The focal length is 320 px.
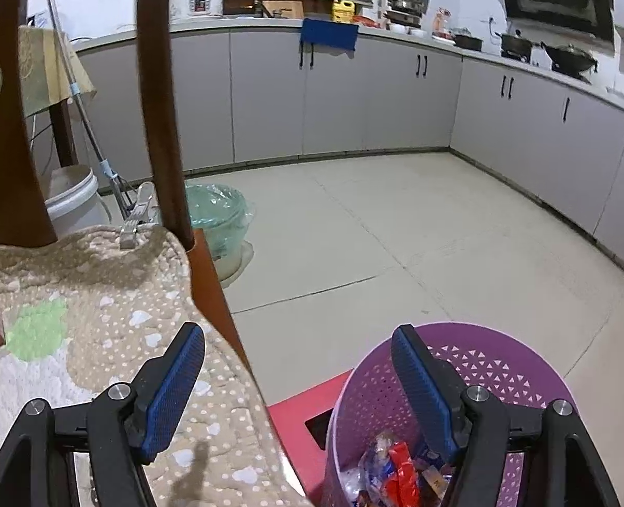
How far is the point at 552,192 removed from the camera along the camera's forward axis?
1356mm

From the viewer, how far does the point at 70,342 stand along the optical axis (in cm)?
19.4

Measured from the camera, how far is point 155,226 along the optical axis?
0.303 metres

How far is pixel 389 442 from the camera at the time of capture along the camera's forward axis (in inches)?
11.75

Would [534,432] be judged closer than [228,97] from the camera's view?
Yes

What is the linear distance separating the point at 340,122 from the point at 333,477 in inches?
65.88

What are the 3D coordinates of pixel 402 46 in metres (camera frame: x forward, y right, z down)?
(1.457, 0.519, -1.143)

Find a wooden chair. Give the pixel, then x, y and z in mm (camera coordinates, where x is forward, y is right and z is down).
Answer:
(158, 57), at (203, -124, -160)

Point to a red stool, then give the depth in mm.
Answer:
(303, 425), 418 mm

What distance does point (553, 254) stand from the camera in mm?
1095

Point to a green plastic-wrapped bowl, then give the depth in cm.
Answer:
(220, 218), 80.4 cm

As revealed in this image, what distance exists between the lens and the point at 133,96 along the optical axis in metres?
1.107

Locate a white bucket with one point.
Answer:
(73,197)

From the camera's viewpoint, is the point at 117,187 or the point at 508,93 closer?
the point at 117,187

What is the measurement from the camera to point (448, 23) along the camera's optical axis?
1.890 meters

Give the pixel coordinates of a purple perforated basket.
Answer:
[500,363]

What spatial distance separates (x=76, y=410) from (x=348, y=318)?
0.770 m

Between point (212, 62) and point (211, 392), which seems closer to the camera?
point (211, 392)

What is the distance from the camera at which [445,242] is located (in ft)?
3.682

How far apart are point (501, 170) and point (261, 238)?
1.528m

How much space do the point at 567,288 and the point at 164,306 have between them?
1291mm

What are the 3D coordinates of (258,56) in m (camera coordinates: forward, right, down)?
(1.236, -0.234, -0.896)
